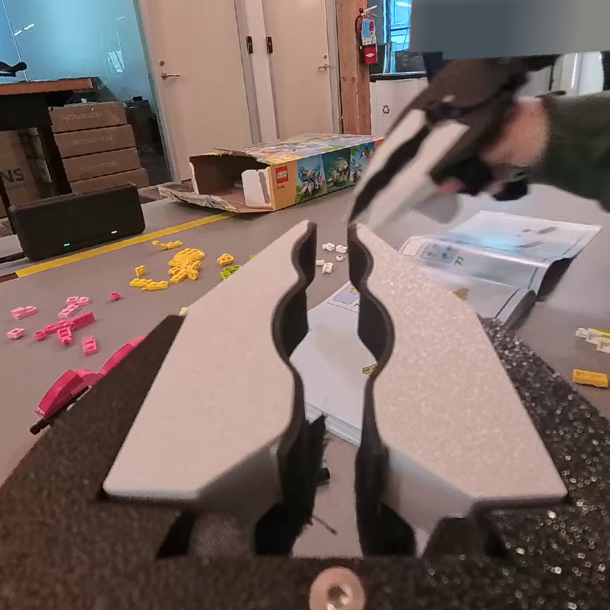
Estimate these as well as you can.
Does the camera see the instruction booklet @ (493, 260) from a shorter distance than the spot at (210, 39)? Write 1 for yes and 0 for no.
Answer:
1
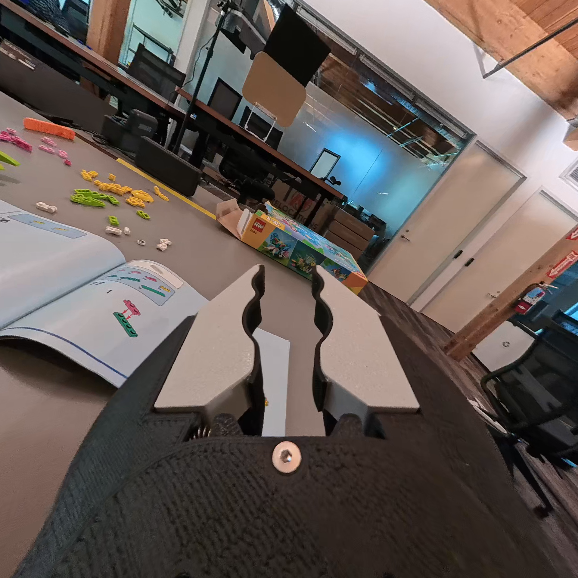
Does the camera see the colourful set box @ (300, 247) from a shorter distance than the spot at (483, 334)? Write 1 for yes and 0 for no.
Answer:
1
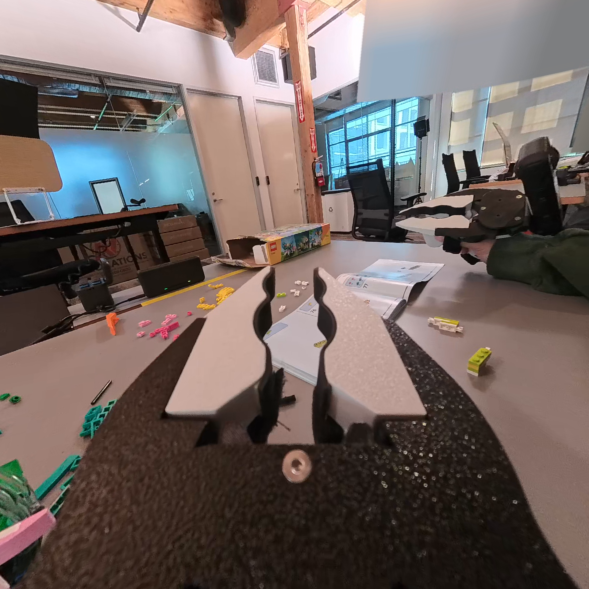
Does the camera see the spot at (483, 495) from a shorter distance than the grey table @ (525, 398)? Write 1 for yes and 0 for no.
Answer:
1
